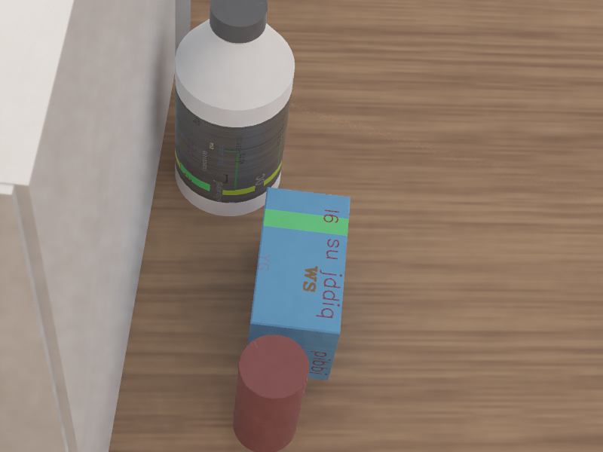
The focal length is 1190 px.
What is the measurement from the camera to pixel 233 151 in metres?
0.67

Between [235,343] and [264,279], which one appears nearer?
[264,279]

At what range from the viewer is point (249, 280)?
70.9cm

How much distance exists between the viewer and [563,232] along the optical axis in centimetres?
74.8

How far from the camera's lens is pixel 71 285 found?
44.7cm

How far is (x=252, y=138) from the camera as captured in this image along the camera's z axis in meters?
0.67

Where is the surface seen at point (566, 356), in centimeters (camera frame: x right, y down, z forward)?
(15.6, 7.7, 70.1)

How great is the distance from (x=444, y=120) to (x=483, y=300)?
0.14 metres

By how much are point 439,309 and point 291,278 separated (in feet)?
0.37

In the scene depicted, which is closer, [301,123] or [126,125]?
[126,125]

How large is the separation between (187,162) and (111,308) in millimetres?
143

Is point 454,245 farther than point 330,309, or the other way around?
point 454,245

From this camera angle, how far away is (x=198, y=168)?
0.70 metres

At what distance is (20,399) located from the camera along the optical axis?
469 mm

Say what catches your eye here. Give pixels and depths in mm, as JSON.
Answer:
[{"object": "box", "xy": [302, 273], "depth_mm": 646}, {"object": "cylinder", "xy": [269, 392], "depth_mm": 591}]

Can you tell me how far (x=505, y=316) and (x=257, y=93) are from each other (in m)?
0.20

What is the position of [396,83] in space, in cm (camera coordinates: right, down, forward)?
(6.4, -9.6, 79.9)

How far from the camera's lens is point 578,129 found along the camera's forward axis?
2.600 feet
